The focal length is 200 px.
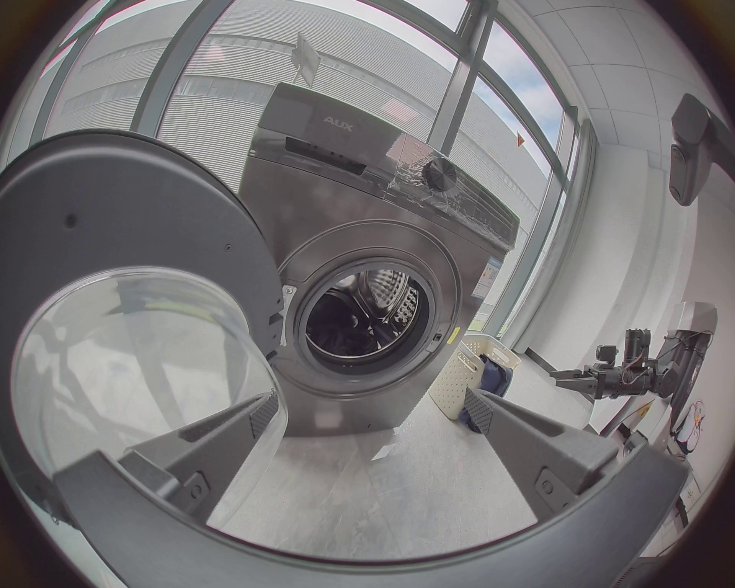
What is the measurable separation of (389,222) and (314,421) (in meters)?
0.56

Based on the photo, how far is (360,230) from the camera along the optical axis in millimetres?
318

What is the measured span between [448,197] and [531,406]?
162.7 cm

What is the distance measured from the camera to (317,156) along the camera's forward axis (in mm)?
243

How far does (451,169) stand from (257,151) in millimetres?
306

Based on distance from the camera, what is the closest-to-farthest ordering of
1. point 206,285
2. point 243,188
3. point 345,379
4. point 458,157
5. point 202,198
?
point 202,198 → point 206,285 → point 243,188 → point 345,379 → point 458,157

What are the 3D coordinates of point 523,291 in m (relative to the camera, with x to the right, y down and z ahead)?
(1.642, -0.013, 1.747)

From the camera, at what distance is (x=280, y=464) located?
437 mm

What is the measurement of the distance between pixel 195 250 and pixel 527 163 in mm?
2194

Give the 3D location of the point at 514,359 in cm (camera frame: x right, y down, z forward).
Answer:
(77.0, 34.6, 86.2)

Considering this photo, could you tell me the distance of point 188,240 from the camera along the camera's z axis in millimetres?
115

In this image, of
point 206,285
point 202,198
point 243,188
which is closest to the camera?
point 202,198

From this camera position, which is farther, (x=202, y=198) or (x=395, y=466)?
(x=395, y=466)

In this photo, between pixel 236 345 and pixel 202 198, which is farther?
pixel 236 345

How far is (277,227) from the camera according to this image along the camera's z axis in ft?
0.90

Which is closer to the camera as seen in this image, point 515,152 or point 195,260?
point 195,260

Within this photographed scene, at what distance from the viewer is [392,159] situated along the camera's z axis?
26.8 cm

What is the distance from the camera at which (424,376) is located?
56.3 cm

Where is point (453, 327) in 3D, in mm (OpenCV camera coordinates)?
(229, 91, 501)

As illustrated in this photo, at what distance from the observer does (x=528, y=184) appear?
1.34 meters

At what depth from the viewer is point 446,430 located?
74.8 centimetres

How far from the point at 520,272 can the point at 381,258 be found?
2.06 m

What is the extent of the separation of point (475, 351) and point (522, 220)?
1374mm
